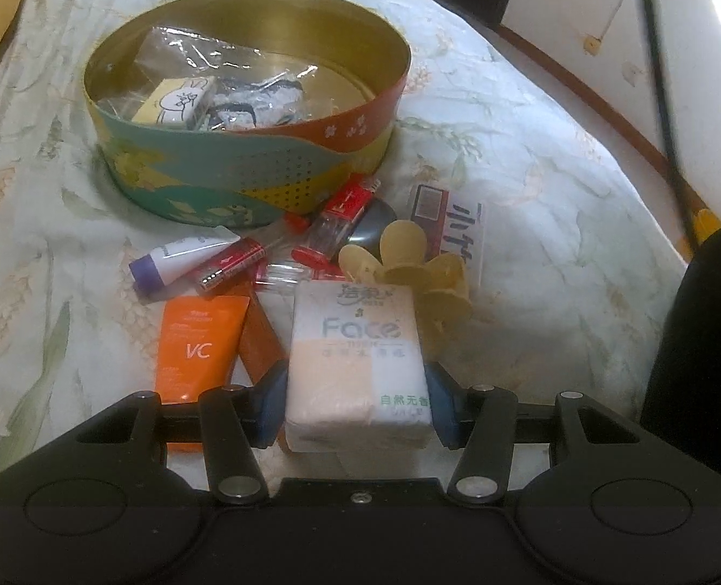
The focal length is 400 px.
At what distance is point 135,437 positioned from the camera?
0.07 meters

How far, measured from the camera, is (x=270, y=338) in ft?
0.76

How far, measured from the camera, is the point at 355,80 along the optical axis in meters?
0.38

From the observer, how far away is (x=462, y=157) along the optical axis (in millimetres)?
343

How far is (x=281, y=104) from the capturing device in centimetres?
32.2

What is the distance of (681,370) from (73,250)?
1.482ft

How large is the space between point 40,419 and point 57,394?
0.02 metres

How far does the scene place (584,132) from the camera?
41.5 centimetres

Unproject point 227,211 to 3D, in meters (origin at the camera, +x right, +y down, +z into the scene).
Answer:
(-0.090, -0.054, 0.257)

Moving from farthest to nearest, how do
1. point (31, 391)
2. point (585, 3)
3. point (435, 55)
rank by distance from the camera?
point (585, 3) → point (435, 55) → point (31, 391)

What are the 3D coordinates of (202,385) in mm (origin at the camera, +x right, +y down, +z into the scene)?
(-81, 48, 193)

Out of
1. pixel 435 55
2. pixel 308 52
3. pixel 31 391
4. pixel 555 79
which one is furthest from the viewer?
pixel 555 79

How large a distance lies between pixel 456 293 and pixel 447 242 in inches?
2.33

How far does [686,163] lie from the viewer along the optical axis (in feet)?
4.55

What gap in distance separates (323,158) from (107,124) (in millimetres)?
147

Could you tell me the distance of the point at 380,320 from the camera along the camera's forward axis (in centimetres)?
16.0

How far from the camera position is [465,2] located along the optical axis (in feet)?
7.08

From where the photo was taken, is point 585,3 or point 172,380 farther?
point 585,3

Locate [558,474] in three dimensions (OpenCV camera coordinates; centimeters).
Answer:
(3.5, 3.3, 6.0)

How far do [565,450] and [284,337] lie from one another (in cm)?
18.6

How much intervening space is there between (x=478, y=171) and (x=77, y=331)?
33.8cm

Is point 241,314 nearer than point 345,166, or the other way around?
point 241,314

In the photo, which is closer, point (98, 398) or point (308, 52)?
point (98, 398)
